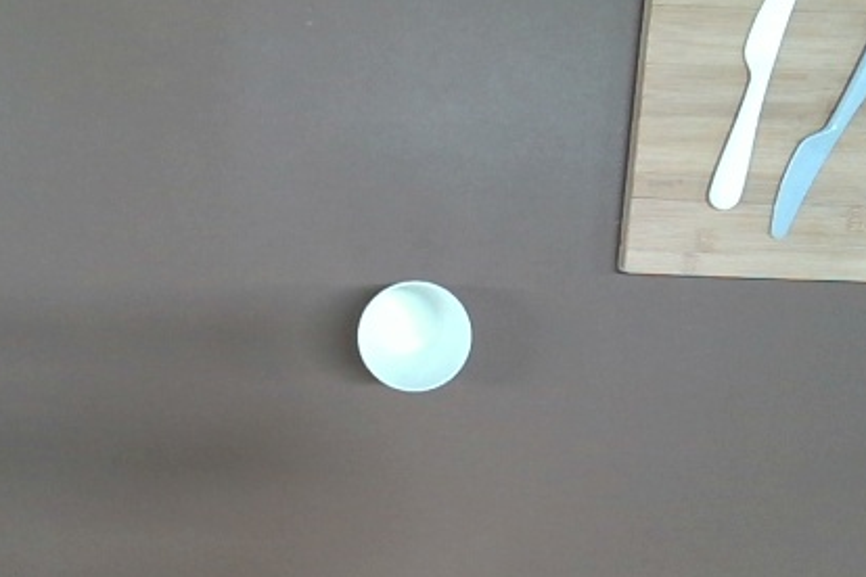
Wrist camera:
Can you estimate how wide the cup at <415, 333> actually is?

3 in

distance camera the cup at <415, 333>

23 in

